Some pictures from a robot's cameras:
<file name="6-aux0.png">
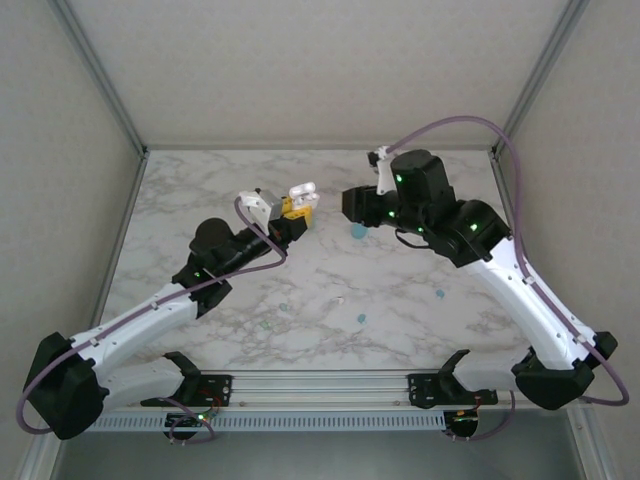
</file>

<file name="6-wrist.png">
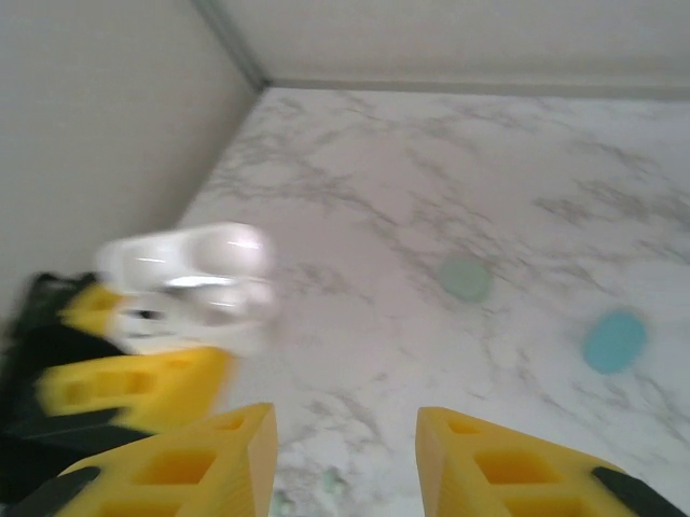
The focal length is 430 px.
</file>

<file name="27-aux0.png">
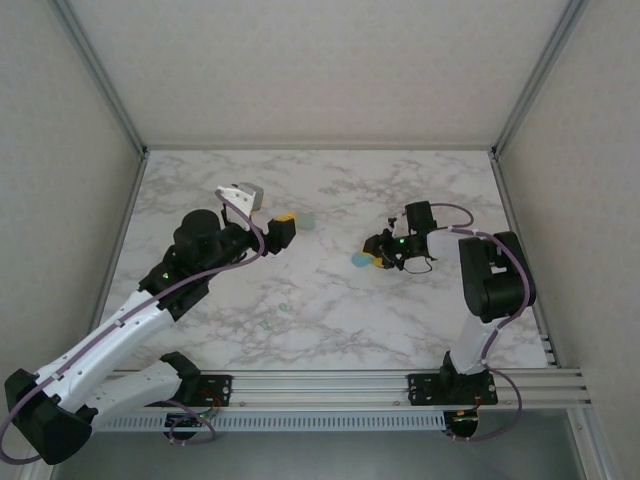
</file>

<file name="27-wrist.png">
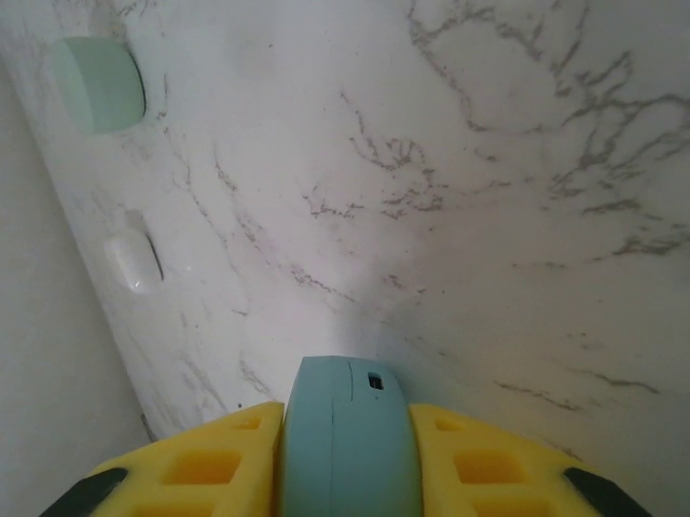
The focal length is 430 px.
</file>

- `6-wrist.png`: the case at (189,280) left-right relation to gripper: left
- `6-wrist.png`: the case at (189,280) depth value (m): 0.154
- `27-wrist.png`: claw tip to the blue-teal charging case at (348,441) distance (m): 0.019
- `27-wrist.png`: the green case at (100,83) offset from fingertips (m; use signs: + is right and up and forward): -0.103, +0.063, +0.120
